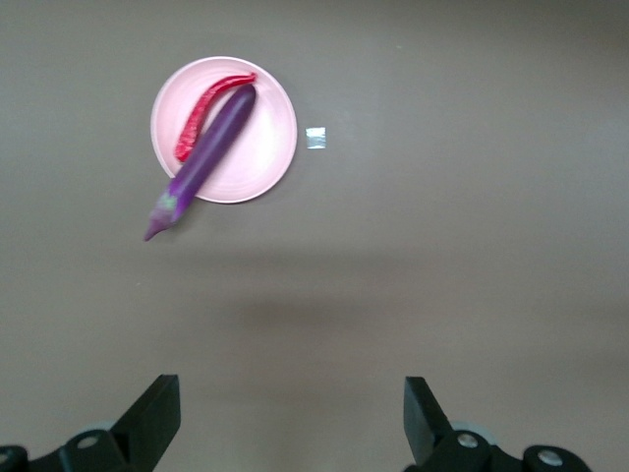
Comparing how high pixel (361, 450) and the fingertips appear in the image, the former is lower.
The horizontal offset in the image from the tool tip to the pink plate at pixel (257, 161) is 79 mm left.
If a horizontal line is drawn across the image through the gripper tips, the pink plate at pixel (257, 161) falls above it.
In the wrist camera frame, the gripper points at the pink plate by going up.
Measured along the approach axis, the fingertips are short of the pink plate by 407 mm.
